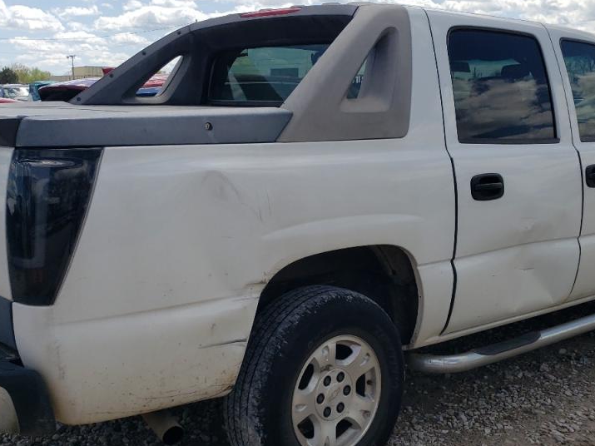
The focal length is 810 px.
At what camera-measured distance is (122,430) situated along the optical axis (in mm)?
3864

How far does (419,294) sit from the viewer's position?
340cm

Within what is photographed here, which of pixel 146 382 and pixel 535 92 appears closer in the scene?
pixel 146 382

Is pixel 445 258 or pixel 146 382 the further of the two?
pixel 445 258

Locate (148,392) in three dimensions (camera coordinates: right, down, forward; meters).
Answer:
(-0.49, 0.56, 2.68)

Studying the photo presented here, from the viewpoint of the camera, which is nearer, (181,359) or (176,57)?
(181,359)

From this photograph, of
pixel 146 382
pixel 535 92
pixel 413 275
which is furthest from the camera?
pixel 535 92

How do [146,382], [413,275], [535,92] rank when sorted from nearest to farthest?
[146,382] → [413,275] → [535,92]

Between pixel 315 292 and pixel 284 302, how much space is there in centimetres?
14

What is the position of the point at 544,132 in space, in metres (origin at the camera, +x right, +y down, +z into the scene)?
(1.21, -0.44, 3.97)

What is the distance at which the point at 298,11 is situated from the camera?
3.78 meters

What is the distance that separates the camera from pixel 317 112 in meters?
3.07

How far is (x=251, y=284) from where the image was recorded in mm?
2826

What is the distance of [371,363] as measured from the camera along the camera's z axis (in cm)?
325

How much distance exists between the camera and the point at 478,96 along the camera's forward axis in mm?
3710

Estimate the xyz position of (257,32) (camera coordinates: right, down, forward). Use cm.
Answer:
(-20, -96, 412)

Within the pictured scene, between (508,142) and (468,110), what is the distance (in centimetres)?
30

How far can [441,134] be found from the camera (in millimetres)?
3452

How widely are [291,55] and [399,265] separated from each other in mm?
1240

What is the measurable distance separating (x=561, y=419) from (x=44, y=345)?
2.69 m

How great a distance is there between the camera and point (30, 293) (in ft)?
8.08

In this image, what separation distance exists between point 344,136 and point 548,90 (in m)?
1.46

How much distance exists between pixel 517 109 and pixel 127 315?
223cm
